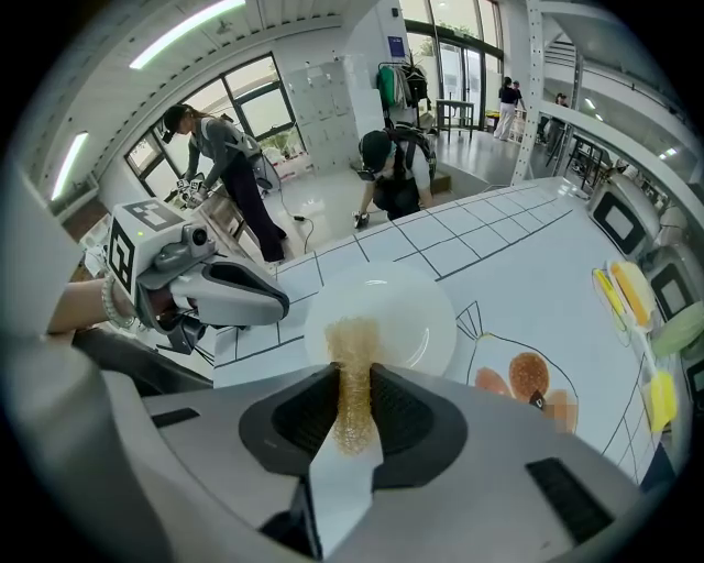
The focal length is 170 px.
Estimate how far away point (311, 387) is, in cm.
7.1
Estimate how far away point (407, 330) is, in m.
0.157
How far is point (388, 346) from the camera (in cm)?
15.2
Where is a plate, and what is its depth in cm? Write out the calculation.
Position in the image: (385, 312)
Opposite edges: (309, 309), (456, 322)
Apparent span = sqrt((456 - 309)^2 + (322 - 309)^2) = 148 px
Physical span: about 15.4 cm
Distance from the camera = focal length * physical span / apparent span = 170 * 15.4 / 148 = 17.7 cm
